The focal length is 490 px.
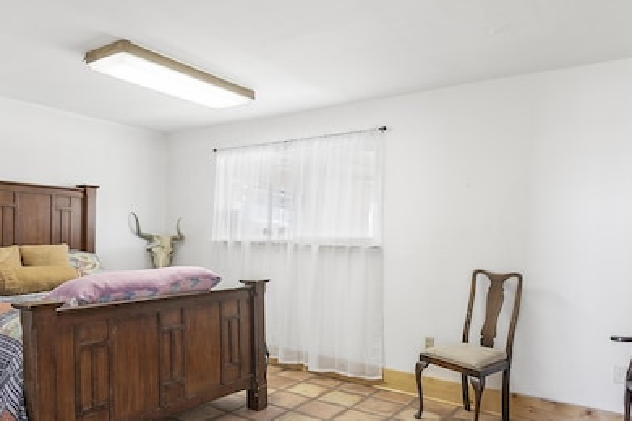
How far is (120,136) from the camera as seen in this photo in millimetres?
4920

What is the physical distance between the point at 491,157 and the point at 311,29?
1.70 meters

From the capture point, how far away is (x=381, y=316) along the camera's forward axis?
158 inches

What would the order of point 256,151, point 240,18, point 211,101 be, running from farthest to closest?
point 256,151 → point 211,101 → point 240,18

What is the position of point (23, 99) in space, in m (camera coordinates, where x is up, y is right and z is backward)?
(0.95, -2.52, -3.98)

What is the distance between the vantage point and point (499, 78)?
11.9 feet

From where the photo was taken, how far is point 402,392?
390 centimetres

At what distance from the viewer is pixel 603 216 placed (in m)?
3.28

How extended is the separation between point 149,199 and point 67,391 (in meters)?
3.28

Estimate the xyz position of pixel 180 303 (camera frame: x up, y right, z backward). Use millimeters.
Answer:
(-563, -820, -2842)

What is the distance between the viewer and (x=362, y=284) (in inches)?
161

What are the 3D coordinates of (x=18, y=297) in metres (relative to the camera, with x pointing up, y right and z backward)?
(-0.62, -2.13, -3.27)

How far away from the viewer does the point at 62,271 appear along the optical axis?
144 inches

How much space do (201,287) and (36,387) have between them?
1.18 meters

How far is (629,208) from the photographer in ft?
10.5

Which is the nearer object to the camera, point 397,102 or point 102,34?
point 102,34

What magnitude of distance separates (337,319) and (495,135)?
192 cm

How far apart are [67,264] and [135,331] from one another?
1.68 m

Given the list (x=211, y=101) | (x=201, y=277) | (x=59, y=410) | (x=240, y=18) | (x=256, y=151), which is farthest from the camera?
(x=256, y=151)

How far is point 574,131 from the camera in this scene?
3388mm

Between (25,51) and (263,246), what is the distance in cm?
258

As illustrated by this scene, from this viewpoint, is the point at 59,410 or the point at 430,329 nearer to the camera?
the point at 59,410
